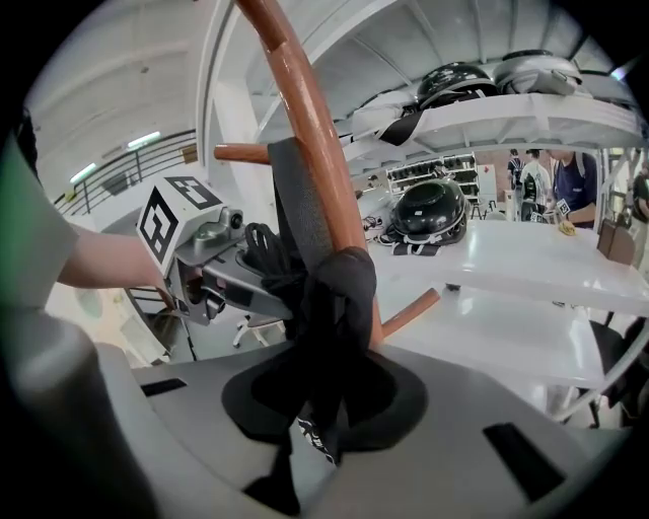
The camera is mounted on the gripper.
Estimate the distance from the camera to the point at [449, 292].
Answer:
Maybe 80.6 cm.
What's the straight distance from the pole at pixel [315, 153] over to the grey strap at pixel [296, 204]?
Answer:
Close to 4.5 cm.
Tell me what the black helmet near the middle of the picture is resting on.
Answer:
A white shelf
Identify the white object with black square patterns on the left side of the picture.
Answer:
It is a white block with black-and-white marker patterns on its faces.
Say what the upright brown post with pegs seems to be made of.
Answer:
It seems to be made of wood with a smooth, glossy finish.
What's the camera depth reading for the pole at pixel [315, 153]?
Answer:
The depth is 10.6 cm.
